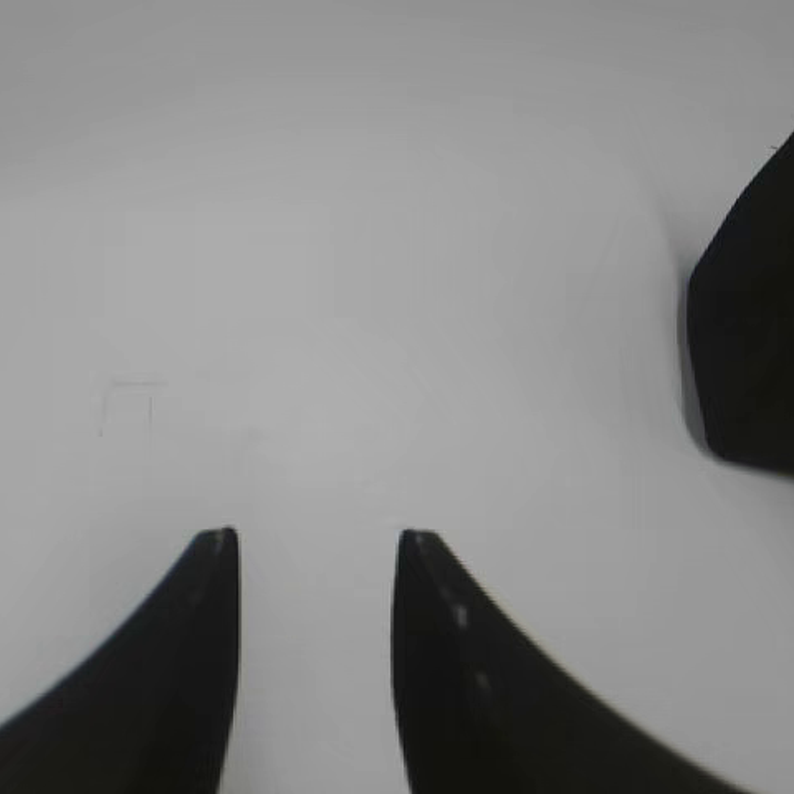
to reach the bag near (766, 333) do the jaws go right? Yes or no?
yes

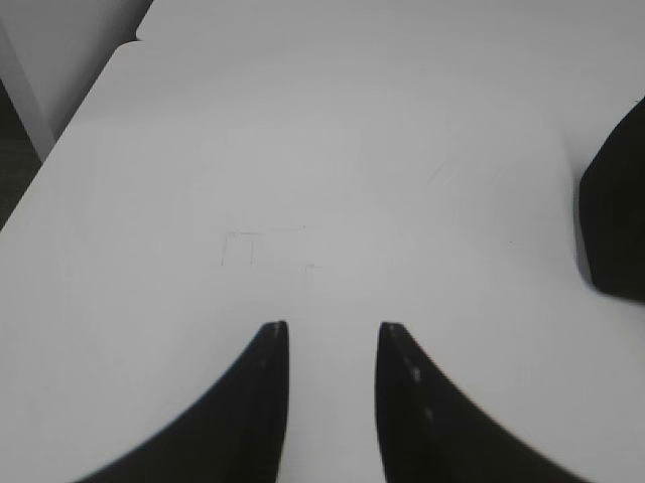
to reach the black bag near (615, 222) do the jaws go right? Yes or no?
yes

